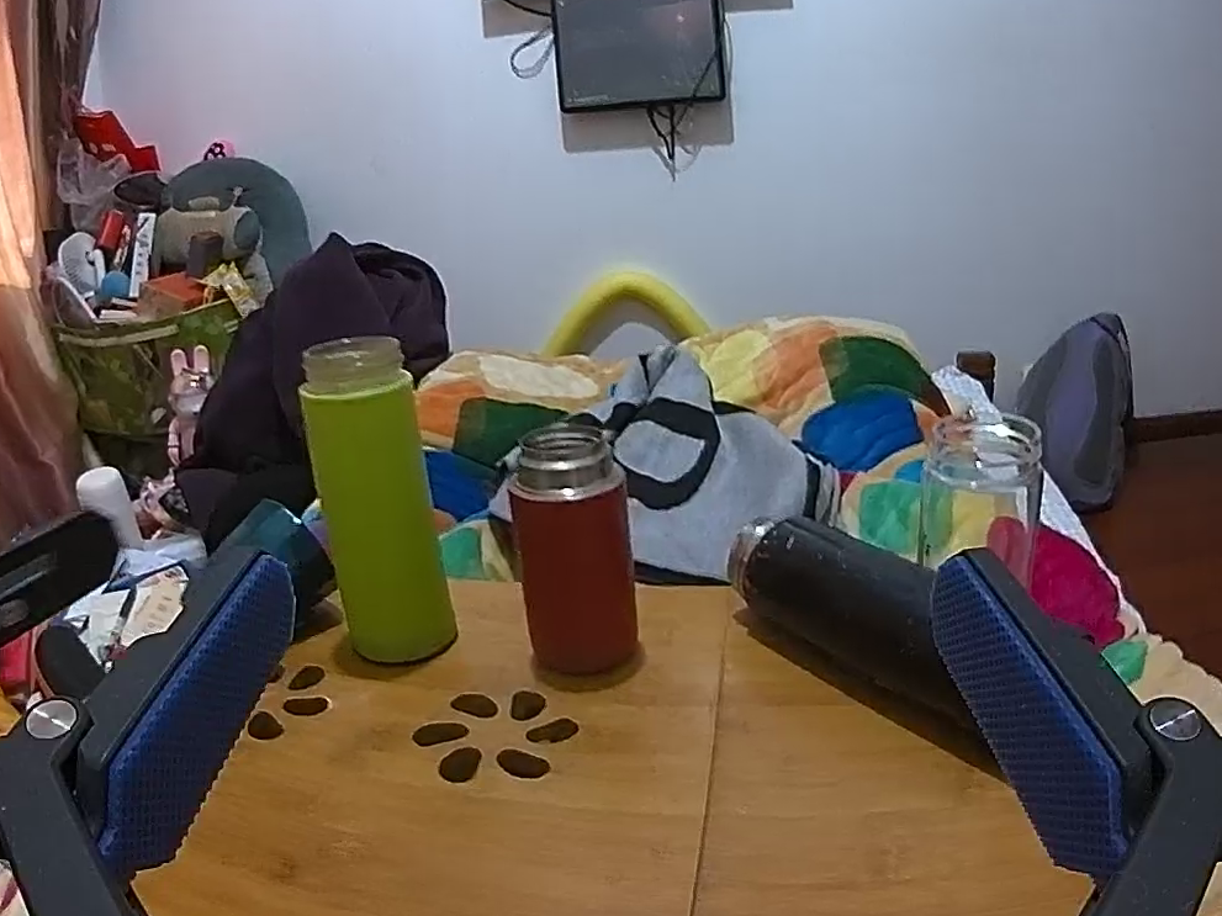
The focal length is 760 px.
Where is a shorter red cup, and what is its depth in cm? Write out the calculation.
Position in the image: (575, 552)
Endpoints: (514, 559), (630, 544)
Size in the image = sqrt((630 - 514)^2 + (559 - 544)^2) = 117 px
Actual size ≈ 6.0 cm
Distance from the camera = focal length * actual size / size in the image = 760 * 6.0 / 117 = 39.0 cm
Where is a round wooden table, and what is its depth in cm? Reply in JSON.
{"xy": [624, 858], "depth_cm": 25.3}
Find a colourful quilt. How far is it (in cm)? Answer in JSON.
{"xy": [788, 364], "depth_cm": 106.3}
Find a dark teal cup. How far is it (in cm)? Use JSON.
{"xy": [279, 531], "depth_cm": 42.2}
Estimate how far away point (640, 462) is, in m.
0.69
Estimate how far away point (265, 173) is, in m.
1.91
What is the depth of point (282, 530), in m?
0.42
